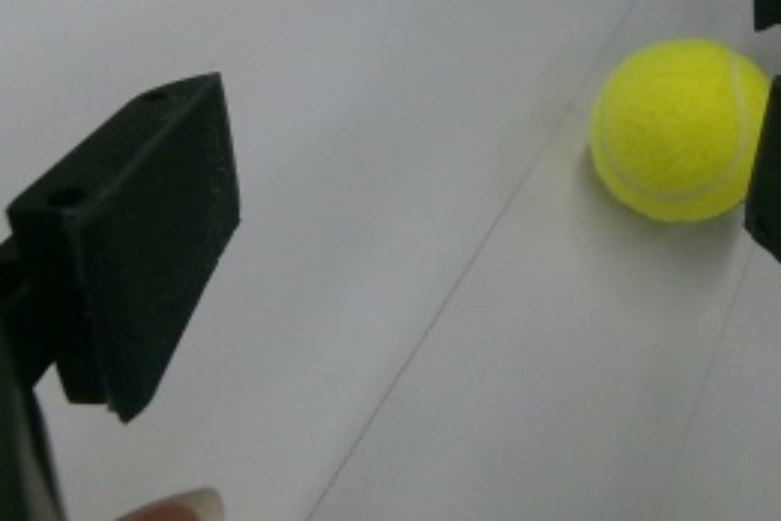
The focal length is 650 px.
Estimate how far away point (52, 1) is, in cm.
26.2
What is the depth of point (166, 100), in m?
0.088
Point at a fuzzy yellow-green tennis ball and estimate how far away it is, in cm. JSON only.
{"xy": [677, 109], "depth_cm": 20.9}
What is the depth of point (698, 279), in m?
0.247
